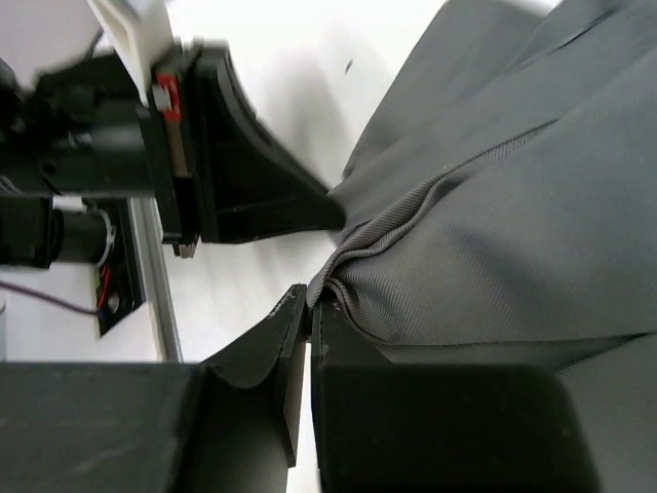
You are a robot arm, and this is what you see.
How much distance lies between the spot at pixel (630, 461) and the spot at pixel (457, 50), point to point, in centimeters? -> 21.1 cm.
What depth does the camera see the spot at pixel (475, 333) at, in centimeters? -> 15.5 cm.
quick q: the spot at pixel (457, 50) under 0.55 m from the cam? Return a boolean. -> True
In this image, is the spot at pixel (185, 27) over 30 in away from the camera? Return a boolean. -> False
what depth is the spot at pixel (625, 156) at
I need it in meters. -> 0.154 m.
